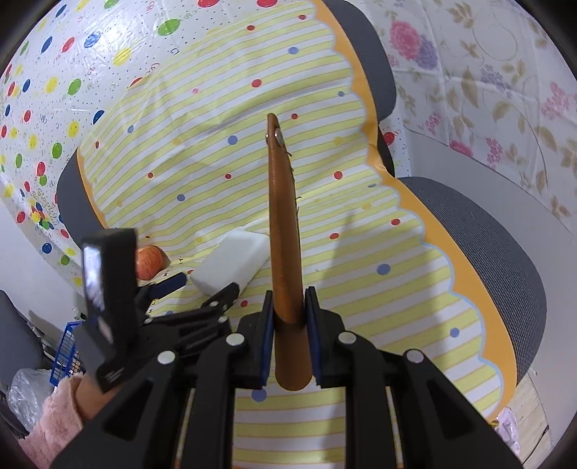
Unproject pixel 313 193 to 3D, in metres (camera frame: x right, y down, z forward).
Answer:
(0.046, -0.088, 0.381)

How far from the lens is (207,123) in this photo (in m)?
0.29

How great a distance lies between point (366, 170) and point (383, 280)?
0.757 ft

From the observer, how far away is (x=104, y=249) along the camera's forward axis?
10.4cm

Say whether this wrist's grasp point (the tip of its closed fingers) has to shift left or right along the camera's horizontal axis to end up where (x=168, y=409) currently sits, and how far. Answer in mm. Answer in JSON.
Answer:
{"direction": "left", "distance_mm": 37}

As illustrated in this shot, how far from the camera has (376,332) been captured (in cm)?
17.5

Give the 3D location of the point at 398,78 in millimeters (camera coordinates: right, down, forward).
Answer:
(299, -444, 420)

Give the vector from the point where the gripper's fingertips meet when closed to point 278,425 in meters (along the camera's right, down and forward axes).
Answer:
(-0.009, 0.117, 0.014)

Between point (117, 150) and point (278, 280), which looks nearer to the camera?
point (278, 280)

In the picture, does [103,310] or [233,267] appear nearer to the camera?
[103,310]

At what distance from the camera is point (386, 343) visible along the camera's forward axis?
0.536 feet

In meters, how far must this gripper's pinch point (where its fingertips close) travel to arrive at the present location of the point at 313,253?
0.15

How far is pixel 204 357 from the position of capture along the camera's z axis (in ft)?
0.21

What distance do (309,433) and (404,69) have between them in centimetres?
70.3

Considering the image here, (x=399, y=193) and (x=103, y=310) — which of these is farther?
(x=399, y=193)

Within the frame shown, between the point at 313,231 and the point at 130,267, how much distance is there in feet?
0.79

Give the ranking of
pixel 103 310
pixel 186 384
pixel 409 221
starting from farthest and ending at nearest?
pixel 409 221
pixel 103 310
pixel 186 384

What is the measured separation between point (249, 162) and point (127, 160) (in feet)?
0.74

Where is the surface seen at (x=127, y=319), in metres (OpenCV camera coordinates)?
(-0.110, 0.052, 0.119)

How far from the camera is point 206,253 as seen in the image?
410 mm

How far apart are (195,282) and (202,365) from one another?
22.9 centimetres

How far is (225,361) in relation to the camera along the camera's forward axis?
0.209 feet

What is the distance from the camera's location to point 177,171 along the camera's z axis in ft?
1.05

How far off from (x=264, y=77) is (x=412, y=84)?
16.06 inches

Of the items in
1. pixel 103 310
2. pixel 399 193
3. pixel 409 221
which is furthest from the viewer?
pixel 399 193

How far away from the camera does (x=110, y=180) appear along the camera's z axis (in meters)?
0.32

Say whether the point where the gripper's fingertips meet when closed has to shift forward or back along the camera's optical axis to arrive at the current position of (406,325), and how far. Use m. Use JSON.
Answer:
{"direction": "forward", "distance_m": 0.037}
